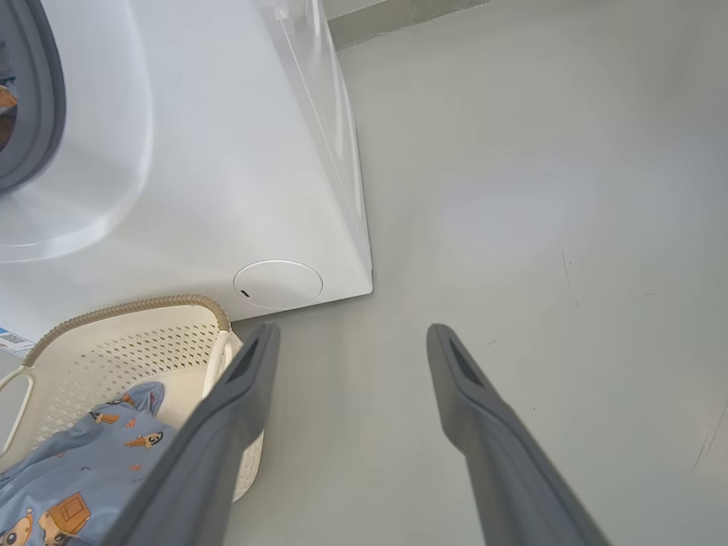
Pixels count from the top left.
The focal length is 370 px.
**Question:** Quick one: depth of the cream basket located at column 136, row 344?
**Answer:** ~45.6 centimeters

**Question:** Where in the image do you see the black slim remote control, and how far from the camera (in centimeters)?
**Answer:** No black slim remote control in view, so I can't say.

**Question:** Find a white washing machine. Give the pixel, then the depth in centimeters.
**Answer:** column 220, row 167, 29.1 centimeters

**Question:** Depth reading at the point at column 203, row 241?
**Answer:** ~36.2 centimeters

